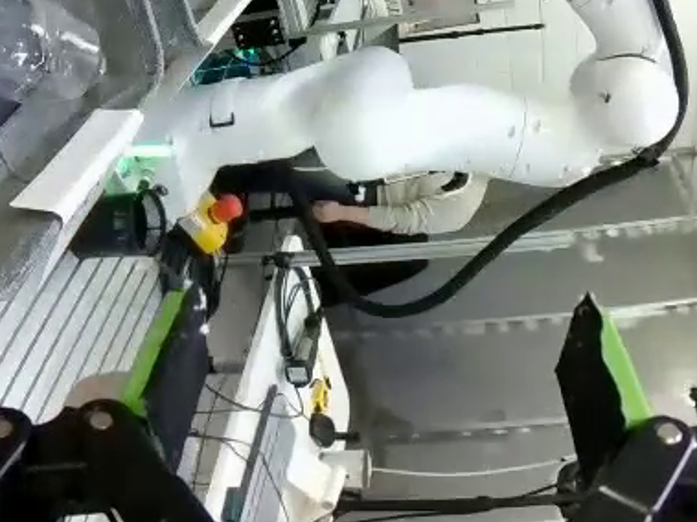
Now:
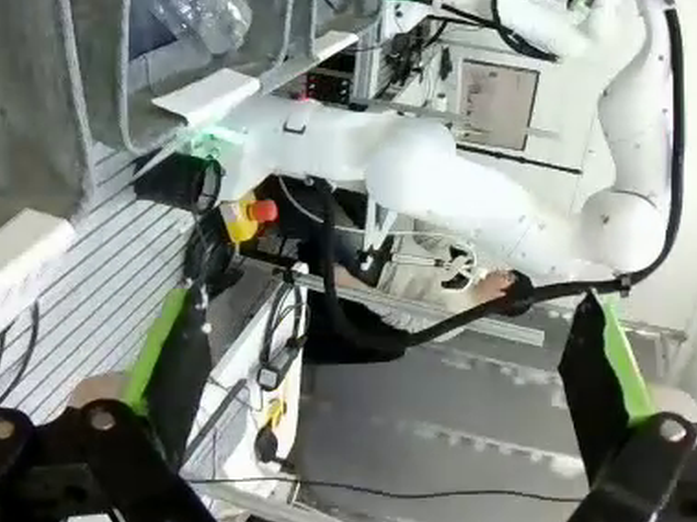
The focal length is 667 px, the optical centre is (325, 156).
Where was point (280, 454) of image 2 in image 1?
[340, 430]
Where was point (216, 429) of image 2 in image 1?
[262, 453]
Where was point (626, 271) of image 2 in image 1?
[647, 144]
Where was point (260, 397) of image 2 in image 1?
[297, 396]
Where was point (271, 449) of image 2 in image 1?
[328, 431]
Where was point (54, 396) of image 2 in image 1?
hidden
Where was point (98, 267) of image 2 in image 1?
[65, 357]
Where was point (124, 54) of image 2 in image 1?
out of view
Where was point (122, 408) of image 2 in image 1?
on the gripper
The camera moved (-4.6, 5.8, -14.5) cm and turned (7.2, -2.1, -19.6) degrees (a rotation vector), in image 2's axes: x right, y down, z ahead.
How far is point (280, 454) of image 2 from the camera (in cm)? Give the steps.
Match in image 1: (340, 430)
Lens distortion: too large to triangulate
Estimated depth ≈ 142.9 cm
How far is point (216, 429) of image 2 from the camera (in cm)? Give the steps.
Match in image 1: (262, 453)
Lens distortion: too large to triangulate
Estimated depth ≈ 104.9 cm
